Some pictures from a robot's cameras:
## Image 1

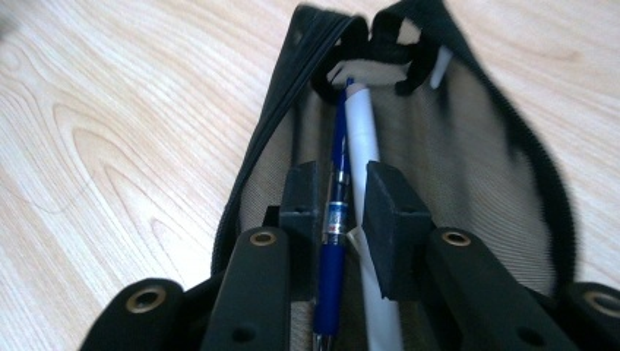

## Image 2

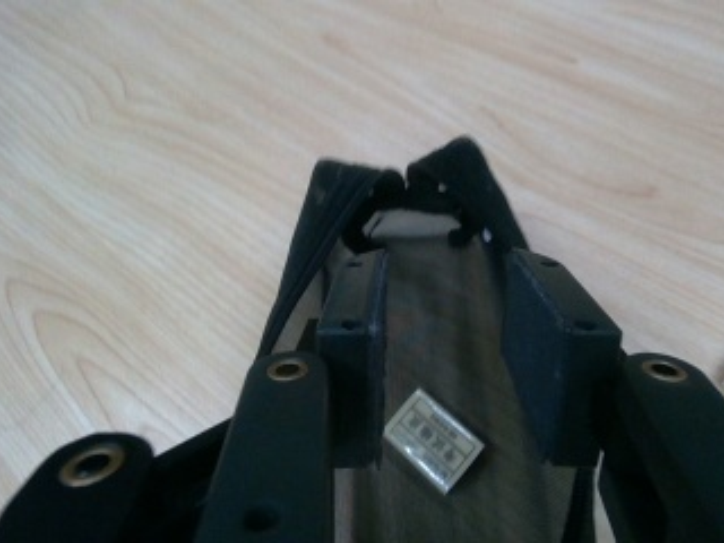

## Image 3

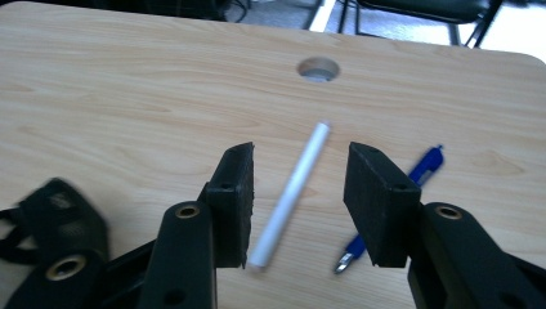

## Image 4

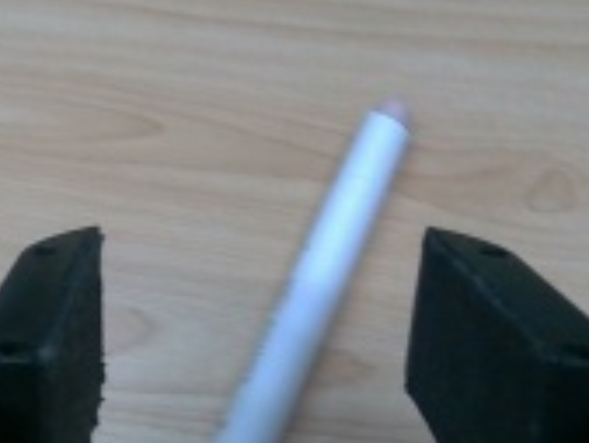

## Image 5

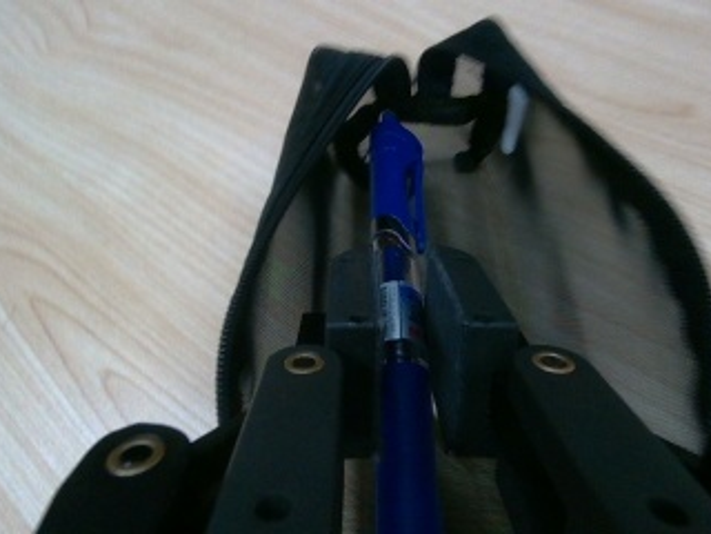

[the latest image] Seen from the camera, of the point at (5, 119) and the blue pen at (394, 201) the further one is the point at (5, 119).
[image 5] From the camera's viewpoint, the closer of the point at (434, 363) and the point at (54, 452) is the point at (434, 363).
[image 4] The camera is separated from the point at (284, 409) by 15.7 centimetres.
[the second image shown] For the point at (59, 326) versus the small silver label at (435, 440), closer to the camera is the small silver label at (435, 440).
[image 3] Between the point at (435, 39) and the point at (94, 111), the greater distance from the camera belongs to the point at (435, 39).
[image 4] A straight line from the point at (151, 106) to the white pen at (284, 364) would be 9.7 centimetres long.
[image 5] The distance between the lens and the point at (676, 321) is 16.0 centimetres.
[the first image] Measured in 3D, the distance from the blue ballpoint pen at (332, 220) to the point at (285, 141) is 6.0 centimetres.
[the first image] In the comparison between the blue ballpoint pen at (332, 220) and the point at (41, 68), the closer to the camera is the blue ballpoint pen at (332, 220).
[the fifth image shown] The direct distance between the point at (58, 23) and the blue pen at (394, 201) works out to 25.5 centimetres.
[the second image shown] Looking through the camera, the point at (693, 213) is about 21.3 centimetres away.
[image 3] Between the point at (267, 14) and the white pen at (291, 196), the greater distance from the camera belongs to the point at (267, 14).
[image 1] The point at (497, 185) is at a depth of 15.8 centimetres.
